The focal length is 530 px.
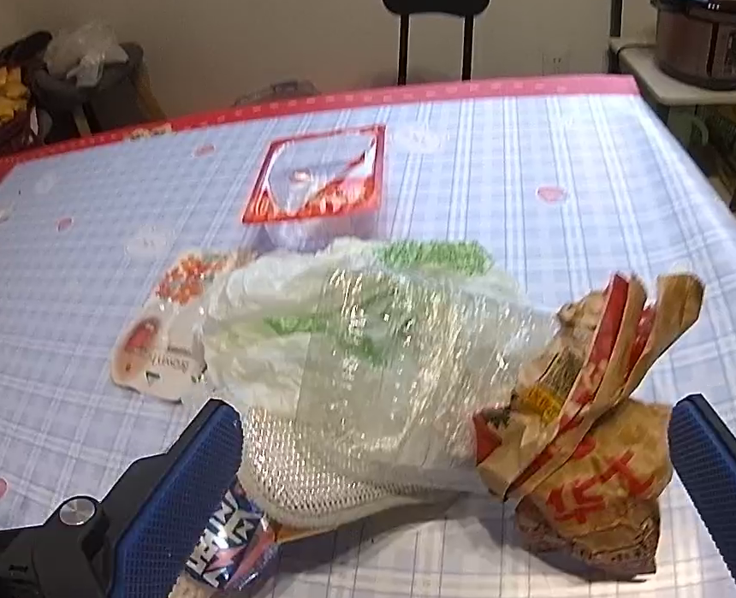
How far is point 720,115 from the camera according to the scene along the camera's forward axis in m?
1.288

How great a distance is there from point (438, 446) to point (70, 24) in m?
1.671

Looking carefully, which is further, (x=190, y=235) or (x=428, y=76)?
(x=428, y=76)

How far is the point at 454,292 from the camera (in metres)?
0.277

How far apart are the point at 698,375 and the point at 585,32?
1359 millimetres

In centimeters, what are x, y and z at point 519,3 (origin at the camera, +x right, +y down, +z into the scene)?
(39.9, -81.8, 125.3)

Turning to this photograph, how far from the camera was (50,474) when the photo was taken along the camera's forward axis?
38.8 centimetres

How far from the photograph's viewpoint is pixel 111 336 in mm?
478

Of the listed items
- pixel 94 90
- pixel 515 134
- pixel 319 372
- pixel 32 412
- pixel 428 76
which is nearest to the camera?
pixel 319 372

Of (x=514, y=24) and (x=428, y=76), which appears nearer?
(x=514, y=24)

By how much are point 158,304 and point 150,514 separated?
0.438 metres

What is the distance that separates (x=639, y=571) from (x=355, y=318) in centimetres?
20.9

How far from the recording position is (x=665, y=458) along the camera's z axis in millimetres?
221

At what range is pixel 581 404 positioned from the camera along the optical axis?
21.2cm

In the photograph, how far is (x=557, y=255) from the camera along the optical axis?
0.417m

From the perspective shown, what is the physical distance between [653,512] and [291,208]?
37.0 centimetres

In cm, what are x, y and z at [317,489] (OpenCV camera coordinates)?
(-2.7, 9.4, 25.0)

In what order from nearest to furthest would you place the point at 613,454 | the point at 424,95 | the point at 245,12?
the point at 613,454, the point at 424,95, the point at 245,12

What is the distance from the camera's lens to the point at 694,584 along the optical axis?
23.1 cm

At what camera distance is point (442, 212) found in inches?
19.06

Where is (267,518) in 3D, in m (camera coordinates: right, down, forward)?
(-0.059, 0.123, 0.275)

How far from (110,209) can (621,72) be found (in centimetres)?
132.6
